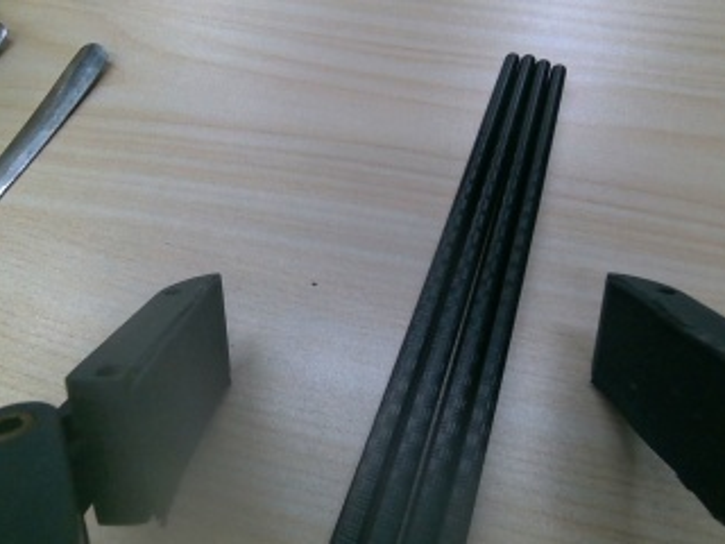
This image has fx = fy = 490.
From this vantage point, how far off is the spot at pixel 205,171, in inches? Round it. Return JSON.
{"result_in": 5}
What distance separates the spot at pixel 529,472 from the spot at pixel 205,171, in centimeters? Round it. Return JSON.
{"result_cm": 11}
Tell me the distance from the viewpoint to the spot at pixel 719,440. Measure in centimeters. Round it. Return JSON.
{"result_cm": 6}
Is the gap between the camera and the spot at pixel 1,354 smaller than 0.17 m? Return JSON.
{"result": true}
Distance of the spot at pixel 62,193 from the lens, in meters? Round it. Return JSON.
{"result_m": 0.13}
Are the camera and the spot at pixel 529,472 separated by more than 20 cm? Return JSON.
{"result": false}
